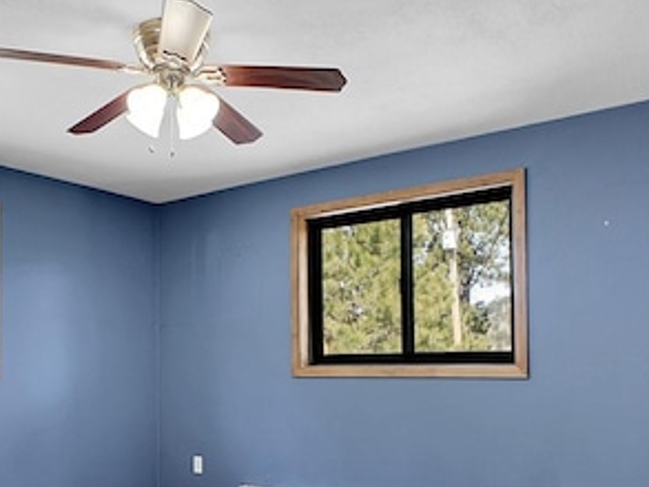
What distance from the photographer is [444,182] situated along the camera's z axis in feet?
13.7

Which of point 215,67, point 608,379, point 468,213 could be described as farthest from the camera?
point 468,213

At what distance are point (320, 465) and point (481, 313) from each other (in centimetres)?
135

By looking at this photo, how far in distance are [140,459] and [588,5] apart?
155 inches

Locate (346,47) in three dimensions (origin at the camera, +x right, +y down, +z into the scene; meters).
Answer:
(0.07, -0.73, 2.94)

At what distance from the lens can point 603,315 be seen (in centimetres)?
361

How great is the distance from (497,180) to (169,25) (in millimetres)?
2150

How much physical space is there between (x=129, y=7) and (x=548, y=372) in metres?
2.56

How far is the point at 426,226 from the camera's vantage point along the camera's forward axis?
4.36 metres

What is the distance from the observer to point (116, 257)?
5.06 meters

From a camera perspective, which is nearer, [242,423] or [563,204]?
[563,204]

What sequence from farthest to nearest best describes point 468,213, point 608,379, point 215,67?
point 468,213
point 608,379
point 215,67

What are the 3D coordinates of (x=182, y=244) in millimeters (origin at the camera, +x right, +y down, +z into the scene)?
(-1028, 19, 5279)

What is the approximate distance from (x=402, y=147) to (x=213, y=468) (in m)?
2.45

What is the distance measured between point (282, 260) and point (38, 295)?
156 cm

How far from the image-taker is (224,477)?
4797mm

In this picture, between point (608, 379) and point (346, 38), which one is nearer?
point (346, 38)

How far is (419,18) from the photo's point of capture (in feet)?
9.01

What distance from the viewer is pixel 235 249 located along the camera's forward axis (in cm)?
499

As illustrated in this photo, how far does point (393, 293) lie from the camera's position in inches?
174

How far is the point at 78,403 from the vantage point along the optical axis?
15.2ft

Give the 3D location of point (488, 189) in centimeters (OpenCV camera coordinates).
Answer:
(86, -27, 408)

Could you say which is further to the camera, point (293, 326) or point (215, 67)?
point (293, 326)
